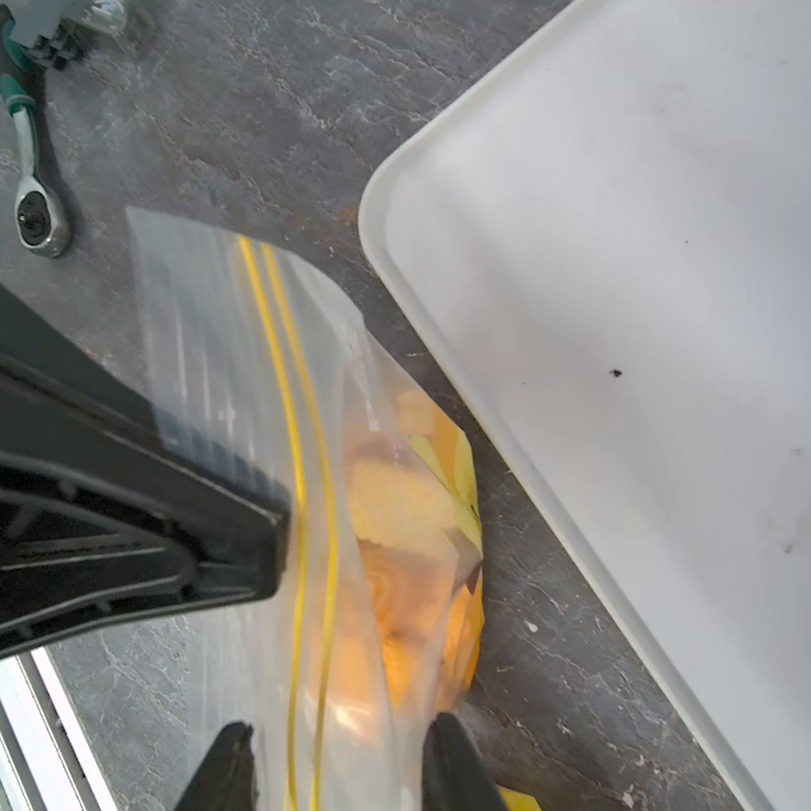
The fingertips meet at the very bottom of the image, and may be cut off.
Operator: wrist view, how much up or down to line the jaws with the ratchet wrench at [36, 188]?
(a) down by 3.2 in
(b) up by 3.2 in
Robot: b
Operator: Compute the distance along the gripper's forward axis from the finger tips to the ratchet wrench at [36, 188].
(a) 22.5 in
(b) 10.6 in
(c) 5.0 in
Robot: b
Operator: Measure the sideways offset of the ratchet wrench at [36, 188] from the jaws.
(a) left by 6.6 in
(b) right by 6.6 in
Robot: a
